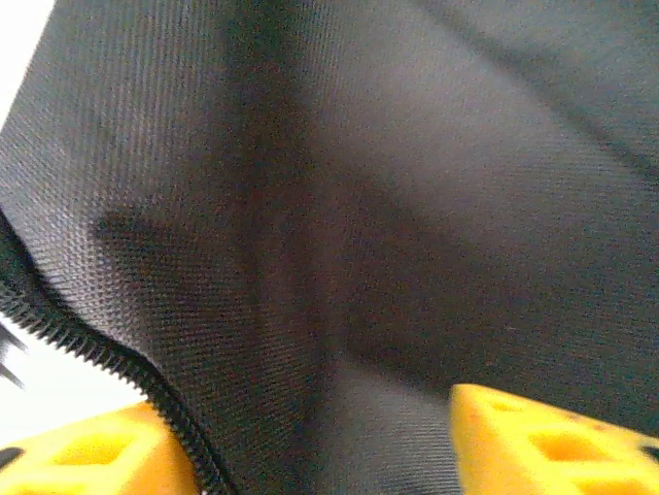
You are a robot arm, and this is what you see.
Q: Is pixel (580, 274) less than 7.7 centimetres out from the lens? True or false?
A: False.
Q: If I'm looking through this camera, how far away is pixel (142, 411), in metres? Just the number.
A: 0.076
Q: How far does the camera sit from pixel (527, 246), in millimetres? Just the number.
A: 156
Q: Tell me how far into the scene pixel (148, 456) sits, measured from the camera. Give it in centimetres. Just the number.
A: 6.4
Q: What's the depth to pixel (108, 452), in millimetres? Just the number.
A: 72
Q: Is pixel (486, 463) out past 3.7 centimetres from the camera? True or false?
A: True.
